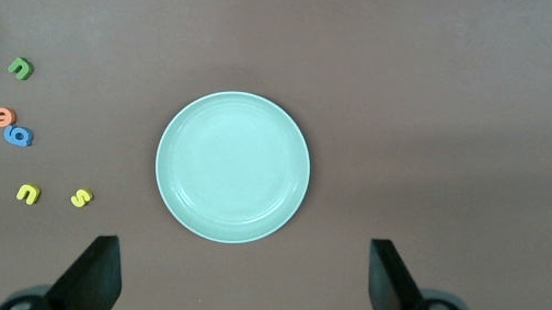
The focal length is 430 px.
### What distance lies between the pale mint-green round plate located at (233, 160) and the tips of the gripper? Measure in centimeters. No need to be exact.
The gap from the gripper tips to the pale mint-green round plate located at (233, 160) is around 41 centimetres.

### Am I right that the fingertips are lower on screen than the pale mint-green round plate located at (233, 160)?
Yes.

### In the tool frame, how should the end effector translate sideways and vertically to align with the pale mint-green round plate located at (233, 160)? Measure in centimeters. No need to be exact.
The in-plane displacement from the gripper axis to the pale mint-green round plate located at (233, 160) amounts to 4 centimetres to the left and 8 centimetres down.

